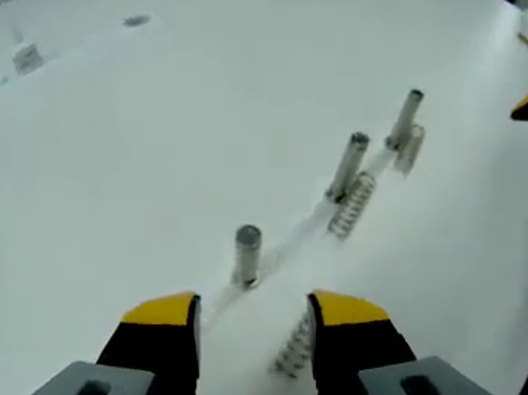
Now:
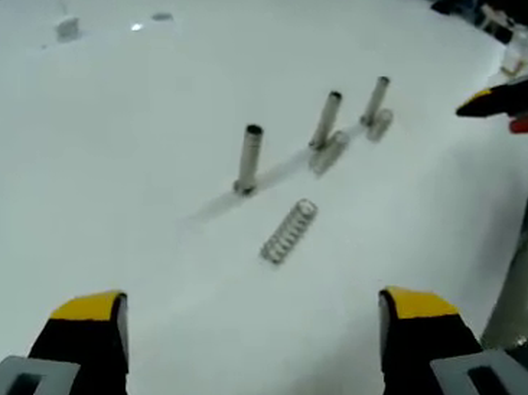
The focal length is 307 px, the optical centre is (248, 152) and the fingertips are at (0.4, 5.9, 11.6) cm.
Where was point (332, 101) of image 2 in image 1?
[353, 146]
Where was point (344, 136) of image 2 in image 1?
[370, 176]
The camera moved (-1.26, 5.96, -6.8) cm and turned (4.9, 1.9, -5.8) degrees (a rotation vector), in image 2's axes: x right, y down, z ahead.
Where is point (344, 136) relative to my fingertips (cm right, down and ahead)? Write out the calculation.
Match in image 1: (370, 176)
Lens distortion: small
Corrected for the turn = (370, 176) rotated by (-4.9, -1.9, 5.8) degrees = (355, 214)
Shift in y = 214 - 136 = 78 px
Pixels from centre = 214 - 152 = 62 px
Depth = (focal length × move down - pixels from centre × move ahead) / shift = (307 × 5.96 - 62 × (-6.8)) / 78 = (1829.72 - (-421.6)) / 78 = 2251.32 / 78 = 28.9 cm
Right of the camera ≈ 9.3 cm
Down from the camera ≈ -1.6 cm
From the fingertips = (right, down, depth) - fingertips = (9.3, -1.6, 28.9) - (0.4, 5.9, 11.6) = (8.9, -7.5, 17.3) cm
Between the fingers? no
